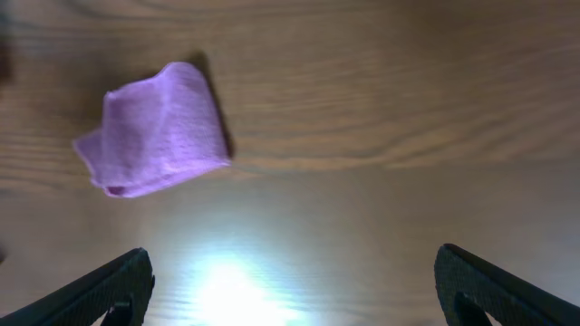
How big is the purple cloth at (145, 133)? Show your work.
Real size ≈ 15.8 cm
Edge pixels: (81, 157), (215, 108)
Size in the image = √((215 − 81)² + (157 − 108)²) = 143 px
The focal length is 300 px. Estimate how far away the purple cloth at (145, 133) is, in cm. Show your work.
Distance = focal length × real size ÷ size in the image = 300 × 15.8 ÷ 143 = 33.1 cm
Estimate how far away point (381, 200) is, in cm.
34.4
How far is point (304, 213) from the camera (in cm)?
35.3
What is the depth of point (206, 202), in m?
0.365
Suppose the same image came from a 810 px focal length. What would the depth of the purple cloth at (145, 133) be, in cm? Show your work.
Distance = focal length × real size ÷ size in the image = 810 × 15.8 ÷ 143 = 89.5 cm
